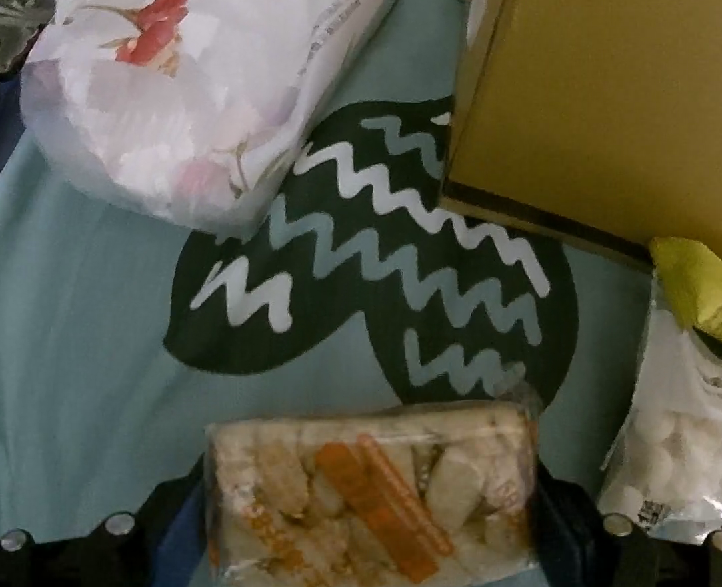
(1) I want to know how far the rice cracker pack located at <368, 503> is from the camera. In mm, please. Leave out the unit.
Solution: 81
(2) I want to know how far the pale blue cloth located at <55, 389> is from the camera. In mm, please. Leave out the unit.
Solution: 115
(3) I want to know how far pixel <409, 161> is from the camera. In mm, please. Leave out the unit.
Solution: 144
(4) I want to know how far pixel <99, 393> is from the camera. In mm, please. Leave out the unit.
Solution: 116
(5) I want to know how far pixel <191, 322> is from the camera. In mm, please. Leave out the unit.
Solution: 124
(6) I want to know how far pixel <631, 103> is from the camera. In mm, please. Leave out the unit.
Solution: 72
